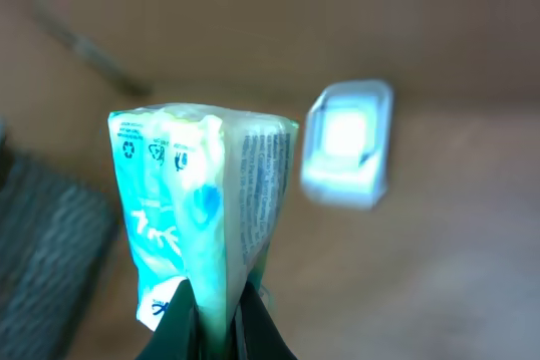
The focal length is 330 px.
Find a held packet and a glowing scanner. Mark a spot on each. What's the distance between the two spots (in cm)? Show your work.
Held packet: pixel (174, 206), depth ≈ 7.7 cm
Glowing scanner: pixel (348, 155), depth ≈ 38.8 cm
Gap in the image plane ≈ 16.2 cm
Depth gap = 38.8 − 7.7 = 31.1 cm
Total distance = √(gap in the image plane² + depth gap²) = √(16.2² + 31.1²) = 35.1 cm
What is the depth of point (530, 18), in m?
0.29
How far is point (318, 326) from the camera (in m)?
0.39
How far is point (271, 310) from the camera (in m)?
0.43
